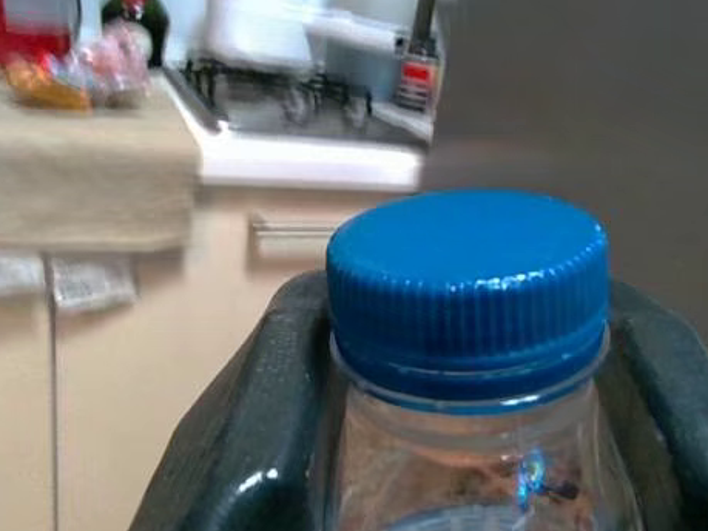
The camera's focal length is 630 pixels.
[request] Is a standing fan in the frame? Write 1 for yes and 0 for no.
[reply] 0
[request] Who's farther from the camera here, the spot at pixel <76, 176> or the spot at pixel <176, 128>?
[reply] the spot at pixel <176, 128>
